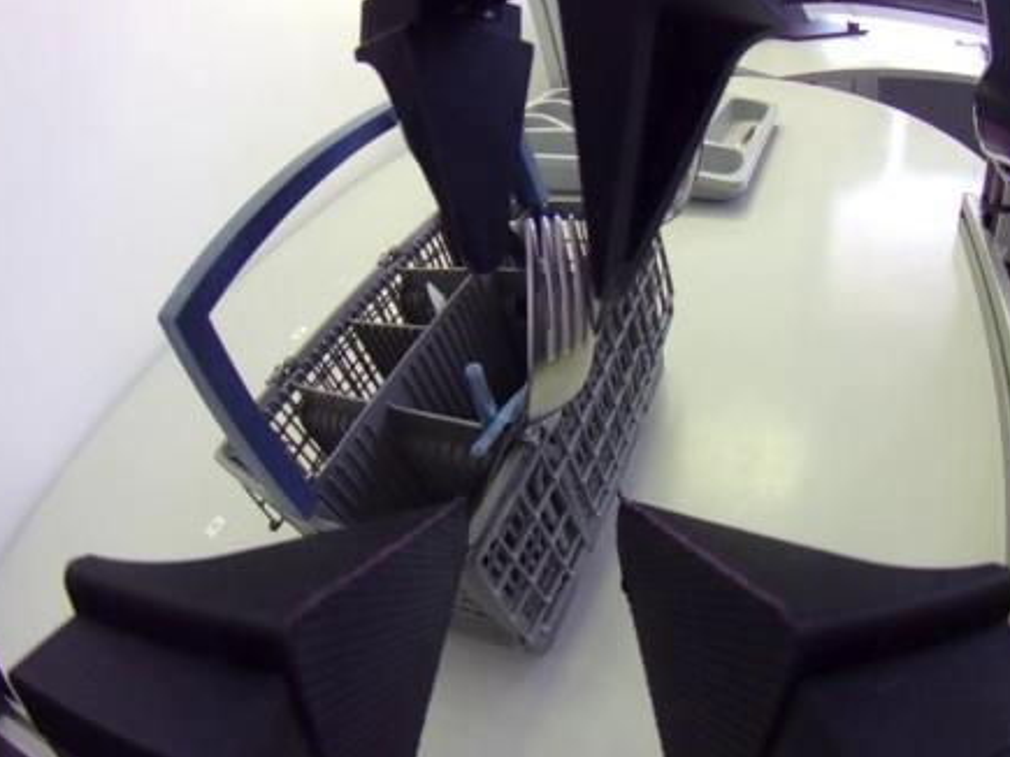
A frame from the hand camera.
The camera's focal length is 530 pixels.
### If this image had been mistakenly mirrored left-to-right, on which side of the blue handle @ x=198, y=344 would the fork @ x=558, y=289 appear, left or right?
Left.

### If an outpainting tool extended the scene outward past the blue handle @ x=198, y=344, away from the fork @ x=558, y=289, which border would grow, left or right?
Left.

